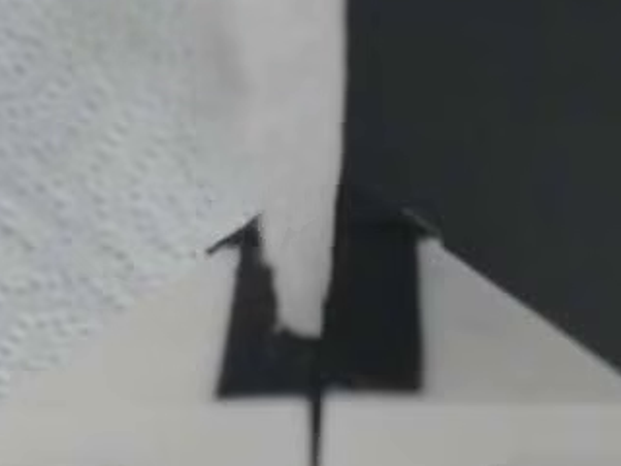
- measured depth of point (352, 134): 20 centimetres
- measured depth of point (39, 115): 19 centimetres
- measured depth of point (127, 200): 20 centimetres
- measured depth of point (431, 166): 21 centimetres
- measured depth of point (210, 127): 20 centimetres
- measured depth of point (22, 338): 19 centimetres
